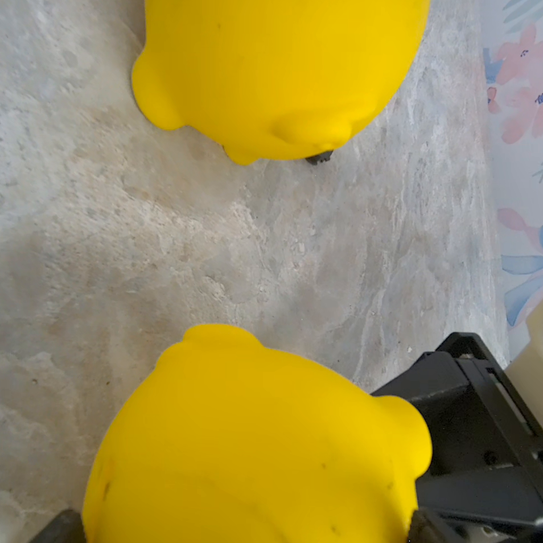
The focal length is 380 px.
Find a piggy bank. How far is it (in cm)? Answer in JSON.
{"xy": [276, 56], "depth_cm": 11.2}
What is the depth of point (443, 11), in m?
0.41
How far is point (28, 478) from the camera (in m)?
0.12
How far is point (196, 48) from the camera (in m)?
0.12
